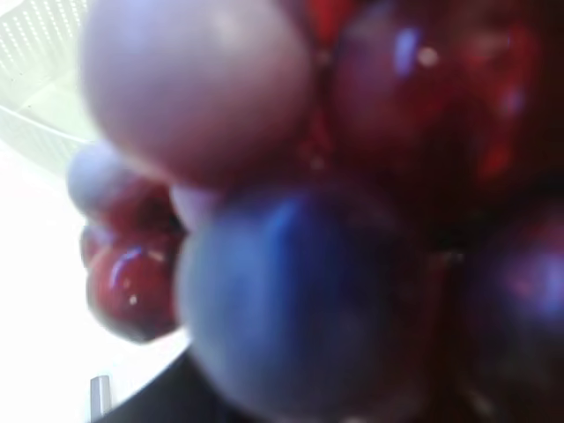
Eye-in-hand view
The distance between the camera and the surface at (84,114) comes out to 41.4 cm.
The depth offset of the surface at (12,151) relative to the surface at (18,264) is 6.2 cm.
The z-distance from the camera to the surface at (70,277) is 31.9 cm.
From where the picture was taken, the surface at (1,163) is about 37.5 cm away.
The camera is separated from the surface at (83,16) by 41.2 cm.
